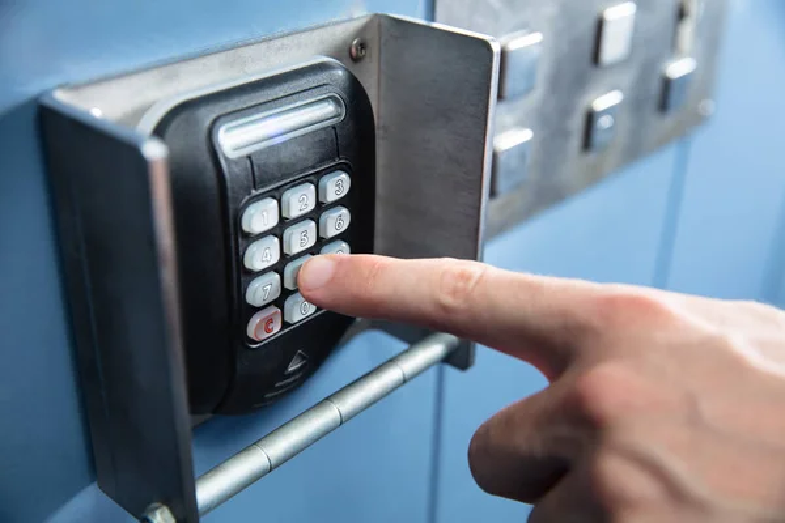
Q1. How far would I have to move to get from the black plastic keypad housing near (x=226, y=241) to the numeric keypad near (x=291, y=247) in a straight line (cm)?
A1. 3.0 centimeters

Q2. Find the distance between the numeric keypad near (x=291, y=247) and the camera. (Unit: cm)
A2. 47.4 centimeters

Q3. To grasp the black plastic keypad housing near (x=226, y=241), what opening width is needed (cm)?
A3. 6.9 centimeters

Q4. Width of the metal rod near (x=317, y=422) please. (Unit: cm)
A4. 1.1 centimeters

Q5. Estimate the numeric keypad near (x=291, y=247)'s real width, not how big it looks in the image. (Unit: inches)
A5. 1.6 inches

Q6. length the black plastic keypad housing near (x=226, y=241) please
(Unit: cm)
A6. 12.0 centimeters

